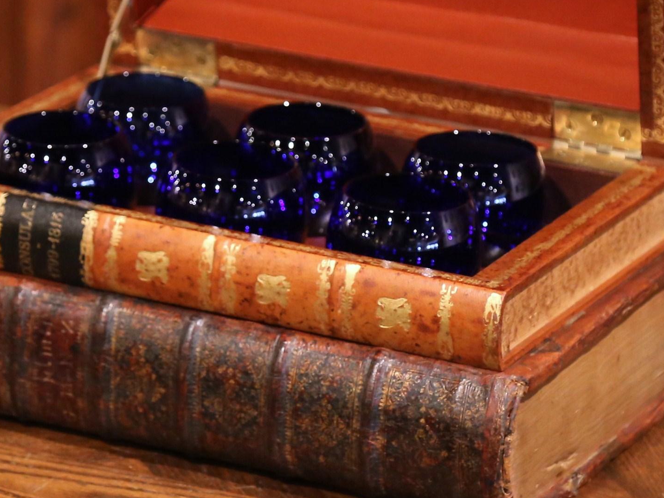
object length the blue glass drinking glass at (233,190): 6 cm
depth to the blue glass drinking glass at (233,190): 111 cm
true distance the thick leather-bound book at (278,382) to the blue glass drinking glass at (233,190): 9 cm
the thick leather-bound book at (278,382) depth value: 106 cm
